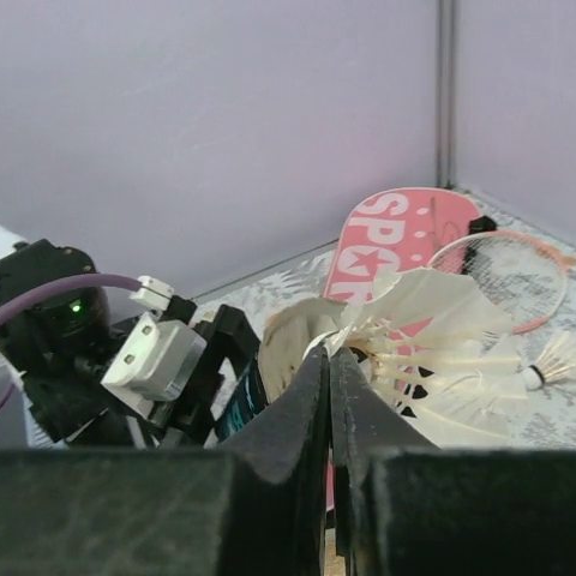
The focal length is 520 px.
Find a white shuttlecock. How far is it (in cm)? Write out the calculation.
Pixel: (563, 363)
Opposite edges: (550, 340), (560, 379)
Span in the image = sqrt((560 - 550)^2 + (379 - 340)^2) = 40 px
Physical span: about 5.0 cm
Depth = focal length * physical span / span in the image = 520 * 5.0 / 40 = 65.0 cm
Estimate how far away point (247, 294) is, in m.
0.849
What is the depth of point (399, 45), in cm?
90.0
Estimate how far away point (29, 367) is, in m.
0.367
